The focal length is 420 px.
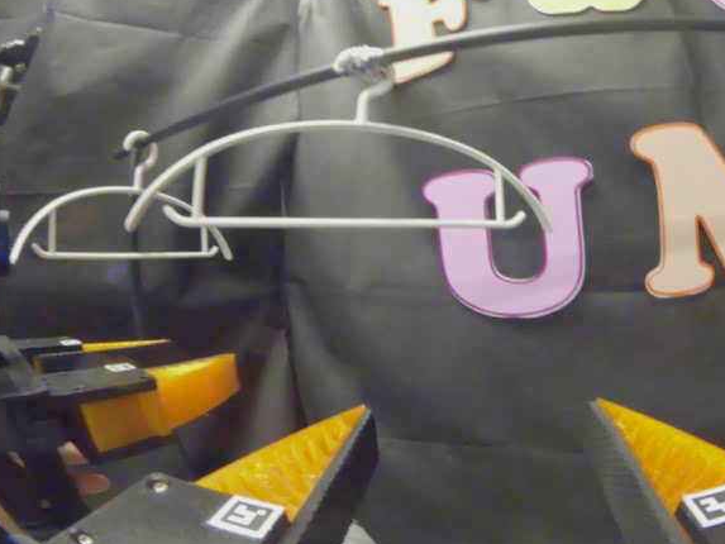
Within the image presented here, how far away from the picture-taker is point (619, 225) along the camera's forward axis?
20.28 inches

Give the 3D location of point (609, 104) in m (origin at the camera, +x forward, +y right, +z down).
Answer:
(0.507, 0.383, -0.311)

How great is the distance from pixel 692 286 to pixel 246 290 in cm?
79.6

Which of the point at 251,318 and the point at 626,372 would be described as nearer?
the point at 626,372

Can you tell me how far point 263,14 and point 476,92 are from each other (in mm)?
629

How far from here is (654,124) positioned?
462 millimetres

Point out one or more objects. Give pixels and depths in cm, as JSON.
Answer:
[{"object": "rail", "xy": [548, 30], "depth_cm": 25.7}]

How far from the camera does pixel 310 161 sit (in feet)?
2.670

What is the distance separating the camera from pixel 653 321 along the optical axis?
49.3cm

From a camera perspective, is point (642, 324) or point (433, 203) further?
point (433, 203)

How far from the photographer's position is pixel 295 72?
881 mm

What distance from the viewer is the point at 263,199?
80.4cm

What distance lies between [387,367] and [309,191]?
1.392ft

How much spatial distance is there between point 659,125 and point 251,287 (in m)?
0.813

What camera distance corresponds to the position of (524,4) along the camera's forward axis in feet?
1.940

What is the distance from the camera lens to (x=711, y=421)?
42.7 centimetres

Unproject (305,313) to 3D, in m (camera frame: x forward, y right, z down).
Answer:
(0.856, -0.124, 0.099)

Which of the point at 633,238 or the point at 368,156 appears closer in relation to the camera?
the point at 633,238
